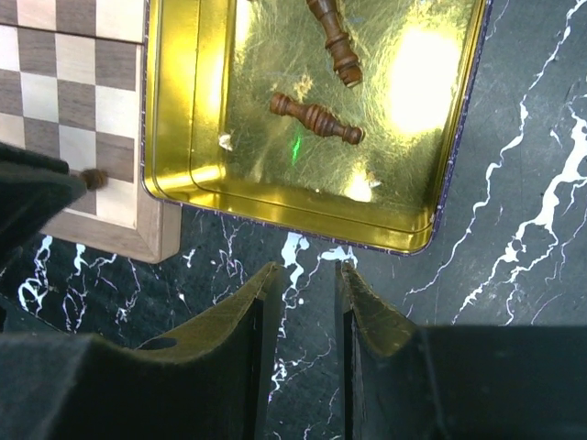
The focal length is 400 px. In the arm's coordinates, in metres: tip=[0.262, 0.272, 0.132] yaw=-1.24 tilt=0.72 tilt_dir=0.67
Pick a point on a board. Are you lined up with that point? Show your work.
Board: at (40, 59)
Where the gripper would land if lowered straight down: (346, 231)
Error right in the image: about -0.213 m
Error up in the image: about 0.104 m
Image right, in the arm's axes = (cos(yaw), sin(yaw)) = (cos(-1.24), sin(-1.24)) = (0.325, -0.946)
Image up, in the arm's axes = (-sin(yaw), cos(yaw)) = (0.946, 0.325)
Move = error right * image right + error up * image up = -0.213 * (0.325, -0.946) + 0.104 * (0.946, 0.325) = (0.029, 0.235) m
New position = tip + move = (0.262, 0.272) + (0.029, 0.235) = (0.291, 0.507) m
Length of the move = sqrt(0.029^2 + 0.235^2) = 0.237 m
Lined up (within 0.02 m)? 0.237 >= 0.02, so no
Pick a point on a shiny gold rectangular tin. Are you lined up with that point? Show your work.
Shiny gold rectangular tin: at (238, 162)
Where the gripper would land if lowered straight down: (346, 231)
Error right in the image: about -0.083 m
Error up in the image: about 0.035 m
Image right, in the arm's axes = (cos(yaw), sin(yaw)) = (cos(-1.24), sin(-1.24)) = (0.325, -0.946)
Image up, in the arm's axes = (-sin(yaw), cos(yaw)) = (0.946, 0.325)
Move = error right * image right + error up * image up = -0.083 * (0.325, -0.946) + 0.035 * (0.946, 0.325) = (0.006, 0.090) m
New position = tip + move = (0.262, 0.272) + (0.006, 0.090) = (0.268, 0.362) m
Length of the move = sqrt(0.006^2 + 0.090^2) = 0.090 m
Lined up (within 0.02 m)? 0.090 >= 0.02, so no
